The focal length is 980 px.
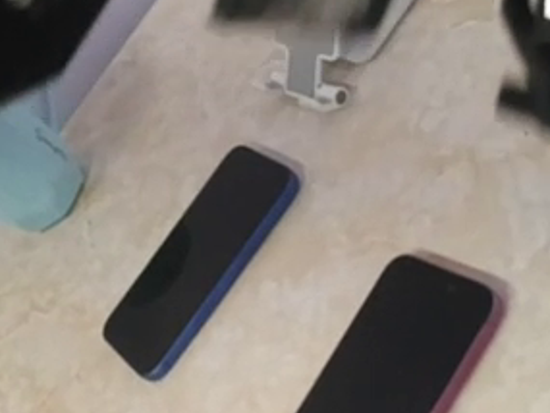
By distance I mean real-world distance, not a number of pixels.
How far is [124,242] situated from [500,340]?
0.970ft

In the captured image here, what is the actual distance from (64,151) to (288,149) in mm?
192

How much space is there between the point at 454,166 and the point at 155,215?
221 mm

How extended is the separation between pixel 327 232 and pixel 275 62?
0.533 feet

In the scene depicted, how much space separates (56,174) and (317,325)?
0.271 metres

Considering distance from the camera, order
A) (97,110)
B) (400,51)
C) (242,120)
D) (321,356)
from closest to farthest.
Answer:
(321,356), (400,51), (242,120), (97,110)

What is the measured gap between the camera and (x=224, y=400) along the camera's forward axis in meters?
0.511

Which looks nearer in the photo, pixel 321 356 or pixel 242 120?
pixel 321 356

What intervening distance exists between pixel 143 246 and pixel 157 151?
8.1 cm

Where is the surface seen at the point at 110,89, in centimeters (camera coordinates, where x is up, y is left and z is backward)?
(9.3, 13.0, -77.1)

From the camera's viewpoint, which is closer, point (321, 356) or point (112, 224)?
point (321, 356)

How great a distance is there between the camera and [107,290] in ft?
2.060

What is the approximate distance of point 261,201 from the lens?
0.564 m

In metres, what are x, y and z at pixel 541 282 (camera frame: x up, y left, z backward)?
(-0.034, -0.119, -0.431)

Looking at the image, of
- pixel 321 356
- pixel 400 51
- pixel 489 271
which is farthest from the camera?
pixel 400 51

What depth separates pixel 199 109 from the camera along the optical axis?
2.218 feet

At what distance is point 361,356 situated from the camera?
459mm

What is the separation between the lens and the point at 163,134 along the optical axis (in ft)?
2.258

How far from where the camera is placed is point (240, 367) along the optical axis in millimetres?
517

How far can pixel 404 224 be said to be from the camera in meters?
0.500

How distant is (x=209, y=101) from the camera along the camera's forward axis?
67.3 centimetres

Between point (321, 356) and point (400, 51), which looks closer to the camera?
point (321, 356)

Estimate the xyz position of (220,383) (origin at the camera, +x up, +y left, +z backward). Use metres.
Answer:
(-0.094, 0.029, -0.520)
